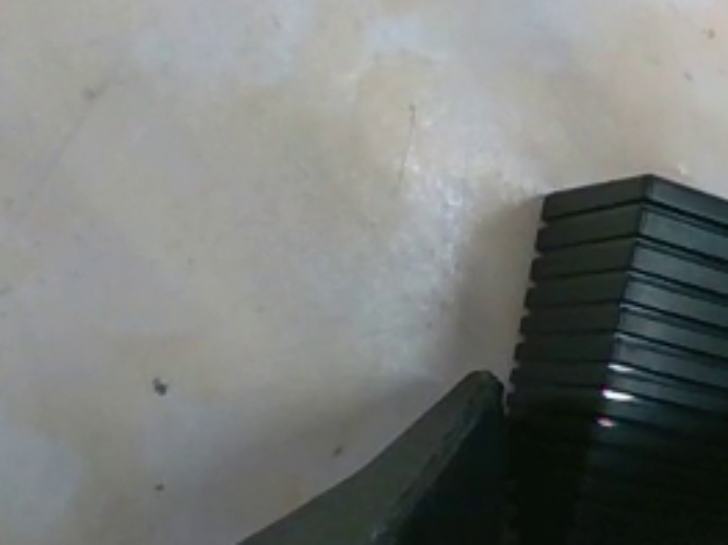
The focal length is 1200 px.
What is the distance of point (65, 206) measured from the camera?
0.477 ft

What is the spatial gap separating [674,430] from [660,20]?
0.208ft

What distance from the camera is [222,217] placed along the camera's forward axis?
150mm

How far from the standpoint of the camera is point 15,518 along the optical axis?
0.142 meters

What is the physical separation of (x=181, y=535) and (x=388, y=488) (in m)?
0.046

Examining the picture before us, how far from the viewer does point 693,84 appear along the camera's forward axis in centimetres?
16.9

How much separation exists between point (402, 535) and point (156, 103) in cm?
7.1

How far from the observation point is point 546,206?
0.158 meters

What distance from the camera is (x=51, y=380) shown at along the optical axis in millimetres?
144

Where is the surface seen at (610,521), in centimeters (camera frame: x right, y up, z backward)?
(2.8, -2.8, -13.4)

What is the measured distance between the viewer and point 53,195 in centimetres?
14.5

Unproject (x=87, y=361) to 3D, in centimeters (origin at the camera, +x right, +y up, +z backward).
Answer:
(-2.9, -1.0, -14.5)

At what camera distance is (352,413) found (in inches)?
6.01

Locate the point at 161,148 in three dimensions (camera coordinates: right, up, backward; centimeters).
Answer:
(-2.2, 1.4, -14.9)

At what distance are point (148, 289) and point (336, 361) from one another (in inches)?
0.91

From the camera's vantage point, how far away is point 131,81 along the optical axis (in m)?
0.148

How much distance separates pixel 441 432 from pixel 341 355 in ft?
0.101
